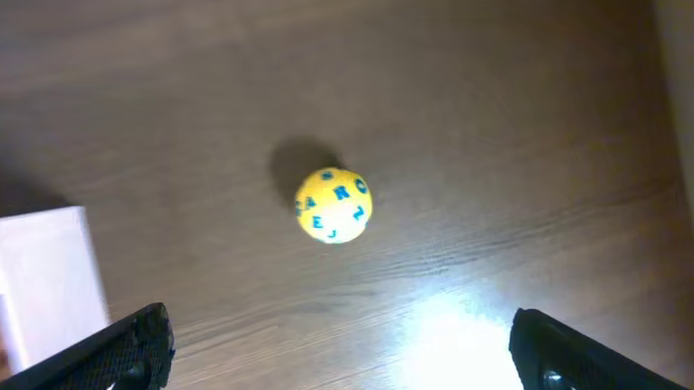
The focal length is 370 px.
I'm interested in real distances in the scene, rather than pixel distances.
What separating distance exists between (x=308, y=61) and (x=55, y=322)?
11.60 inches

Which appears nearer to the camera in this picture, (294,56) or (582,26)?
(294,56)

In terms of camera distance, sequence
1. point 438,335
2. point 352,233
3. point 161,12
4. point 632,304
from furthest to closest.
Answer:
point 632,304
point 438,335
point 161,12
point 352,233

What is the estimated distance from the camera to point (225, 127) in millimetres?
337

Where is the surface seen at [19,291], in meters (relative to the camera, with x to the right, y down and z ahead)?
(-0.219, 0.065, 0.242)

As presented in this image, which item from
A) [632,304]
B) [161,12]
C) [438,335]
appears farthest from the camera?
[632,304]

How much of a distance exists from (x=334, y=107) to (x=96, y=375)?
12.16 inches

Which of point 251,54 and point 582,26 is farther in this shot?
point 582,26

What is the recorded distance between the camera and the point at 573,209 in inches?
15.43

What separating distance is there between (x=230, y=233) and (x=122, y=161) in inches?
4.55

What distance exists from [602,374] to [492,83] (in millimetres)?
354

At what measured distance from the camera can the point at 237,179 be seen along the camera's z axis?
0.342 meters

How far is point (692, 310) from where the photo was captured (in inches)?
16.59

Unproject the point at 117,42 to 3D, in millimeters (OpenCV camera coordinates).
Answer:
(-204, -136, 320)

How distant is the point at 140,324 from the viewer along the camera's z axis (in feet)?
0.262

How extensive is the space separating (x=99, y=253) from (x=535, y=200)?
0.431 m

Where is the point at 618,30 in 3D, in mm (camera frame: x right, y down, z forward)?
(292, -177, 387)

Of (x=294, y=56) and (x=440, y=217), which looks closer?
(x=294, y=56)

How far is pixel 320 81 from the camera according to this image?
347 mm

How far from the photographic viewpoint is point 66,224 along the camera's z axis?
302 mm

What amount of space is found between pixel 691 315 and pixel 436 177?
350mm

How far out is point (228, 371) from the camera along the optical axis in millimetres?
352

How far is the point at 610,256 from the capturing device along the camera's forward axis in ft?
1.319
